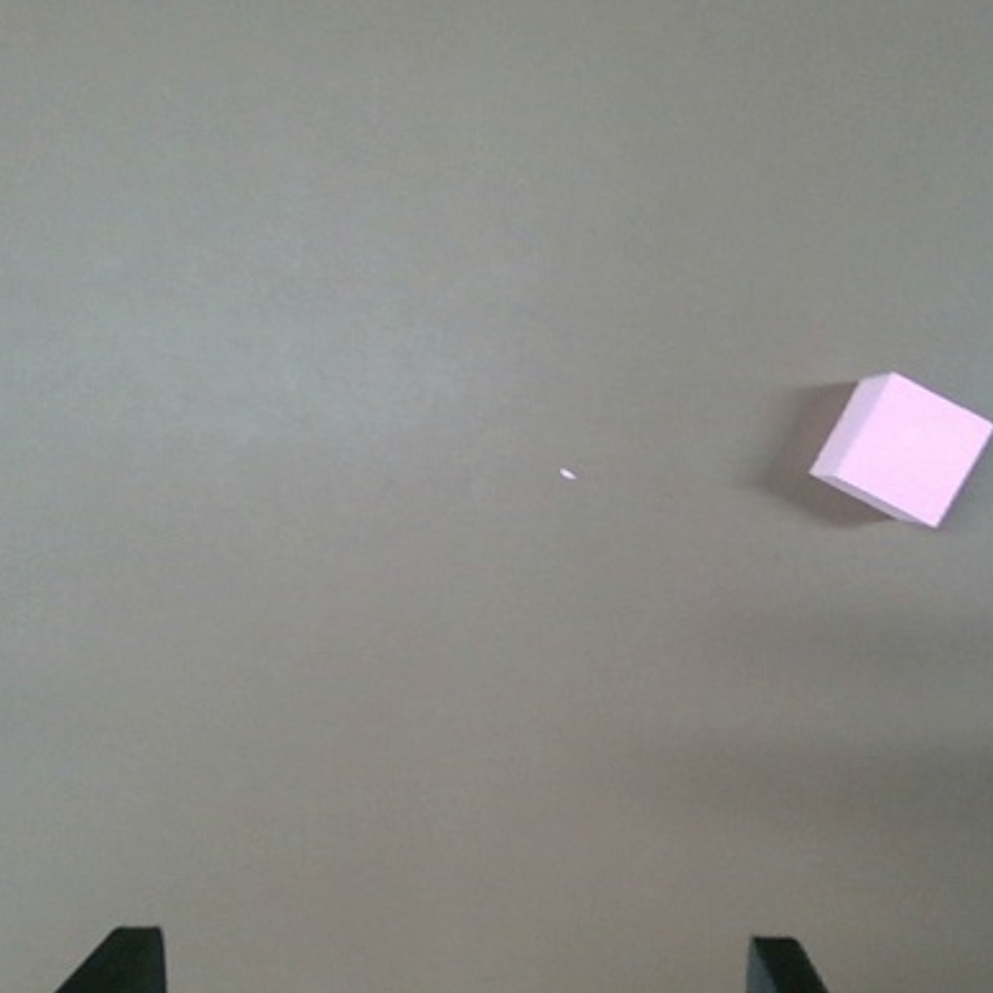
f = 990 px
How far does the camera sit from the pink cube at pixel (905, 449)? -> 50.6 centimeters
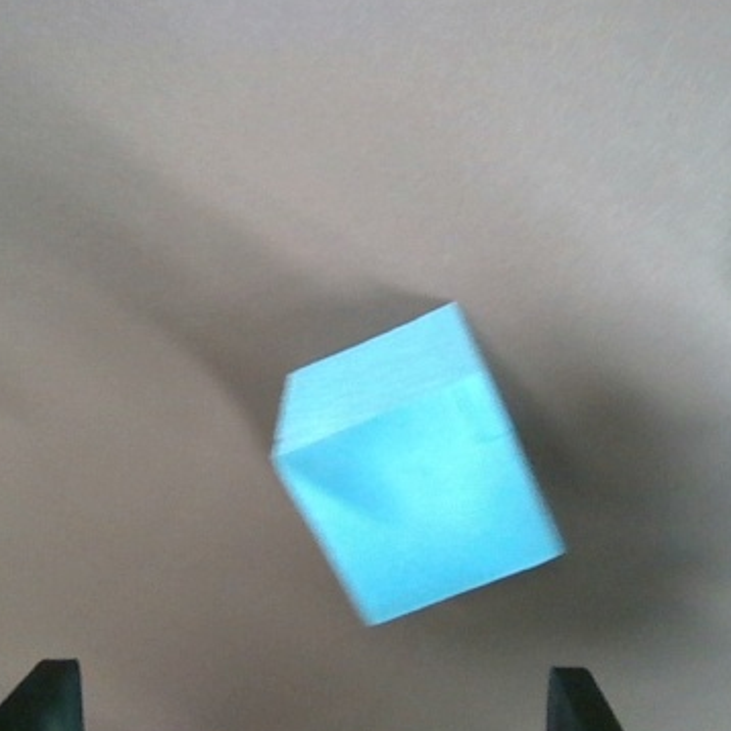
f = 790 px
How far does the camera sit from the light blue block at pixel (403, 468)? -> 20.7 centimeters
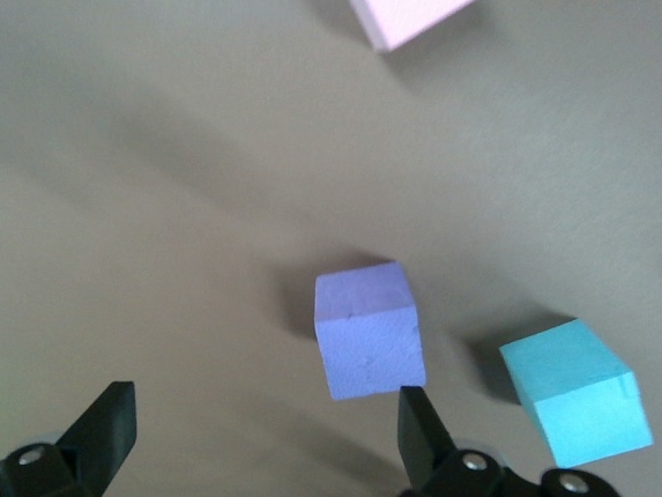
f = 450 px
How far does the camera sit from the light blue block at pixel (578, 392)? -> 27.2 centimeters
